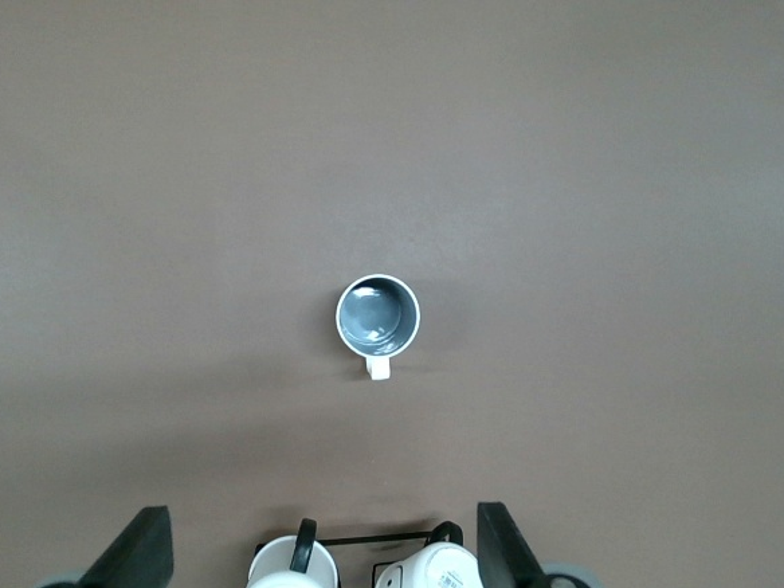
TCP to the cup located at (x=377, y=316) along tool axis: 44 centimeters
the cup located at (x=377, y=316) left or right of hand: right
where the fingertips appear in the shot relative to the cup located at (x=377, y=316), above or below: below
